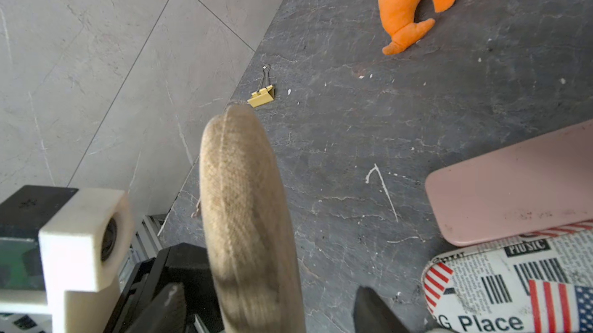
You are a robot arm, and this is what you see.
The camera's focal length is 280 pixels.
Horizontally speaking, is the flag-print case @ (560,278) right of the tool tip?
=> yes
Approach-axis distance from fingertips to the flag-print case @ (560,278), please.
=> 77 mm
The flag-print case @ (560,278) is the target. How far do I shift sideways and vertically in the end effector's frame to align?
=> right 204 mm; down 85 mm
